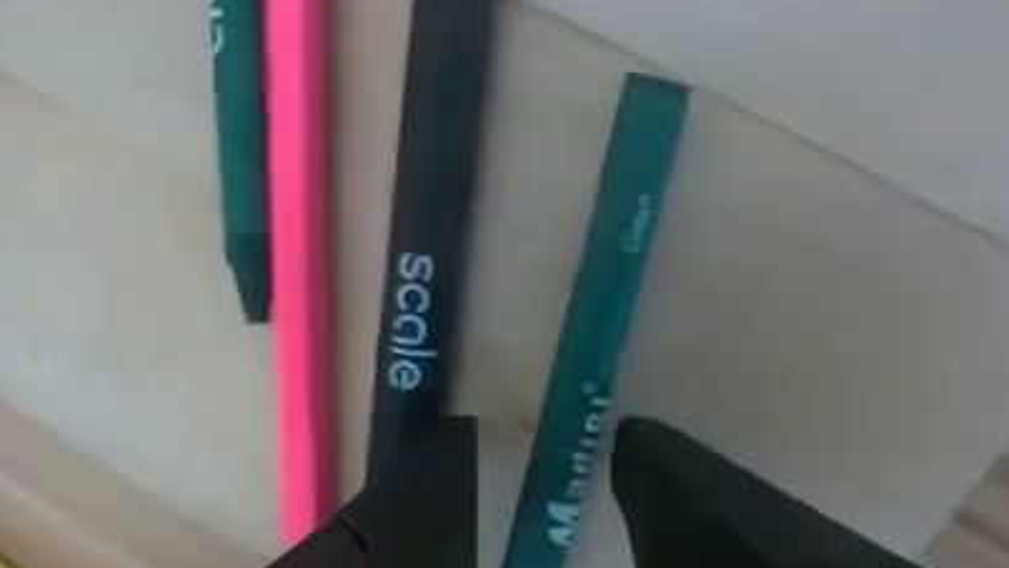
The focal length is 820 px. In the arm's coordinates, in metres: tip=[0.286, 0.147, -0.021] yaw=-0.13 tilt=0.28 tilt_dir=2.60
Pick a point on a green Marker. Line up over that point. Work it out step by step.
Green Marker: at (584, 376)
Where the gripper would land: (559, 447)
Error right in the picture ~ 0.003 m
Error up in the picture ~ 0.013 m
Picture right, in the arm's axes = (cos(yaw), sin(yaw)) = (cos(-0.13), sin(-0.13)) = (0.992, -0.130)
Picture up, in the arm's axes = (-sin(yaw), cos(yaw)) = (0.130, 0.992)
Move = error right * picture right + error up * picture up = 0.003 * (0.992, -0.130) + 0.013 * (0.130, 0.992) = (0.005, 0.013) m
Goal = tip + move = (0.286, 0.147) + (0.005, 0.013) = (0.291, 0.160) m
Length of the move = sqrt(0.005**2 + 0.013**2) = 0.014 m
Lined up before moving (within 0.02 m)? 0.014 < 0.02, so yes
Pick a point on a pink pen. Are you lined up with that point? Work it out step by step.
Pink pen: at (294, 178)
Where the gripper would land: (559, 447)
Error right in the picture ~ -0.033 m
Error up in the picture ~ 0.035 m
Picture right, in the arm's axes = (cos(yaw), sin(yaw)) = (cos(-0.13), sin(-0.13)) = (0.992, -0.130)
Picture up, in the arm's axes = (-sin(yaw), cos(yaw)) = (0.130, 0.992)
Move = error right * picture right + error up * picture up = -0.033 * (0.992, -0.130) + 0.035 * (0.130, 0.992) = (-0.028, 0.039) m
Goal = tip + move = (0.286, 0.147) + (-0.028, 0.039) = (0.258, 0.186) m
Length of the move = sqrt((-0.028)**2 + 0.039**2) = 0.048 m
Lined up (within 0.02 m)? 0.048 >= 0.02, so no
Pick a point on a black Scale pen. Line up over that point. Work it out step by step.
Black Scale pen: at (436, 151)
Where the gripper would land: (559, 447)
Error right in the picture ~ -0.014 m
Error up in the picture ~ 0.038 m
Picture right, in the arm's axes = (cos(yaw), sin(yaw)) = (cos(-0.13), sin(-0.13)) = (0.992, -0.130)
Picture up, in the arm's axes = (-sin(yaw), cos(yaw)) = (0.130, 0.992)
Move = error right * picture right + error up * picture up = -0.014 * (0.992, -0.130) + 0.038 * (0.130, 0.992) = (-0.009, 0.040) m
Goal = tip + move = (0.286, 0.147) + (-0.009, 0.040) = (0.277, 0.187) m
Length of the move = sqrt((-0.009)**2 + 0.040**2) = 0.041 m
Lined up before moving (within 0.02 m)? 0.041 >= 0.02, so no
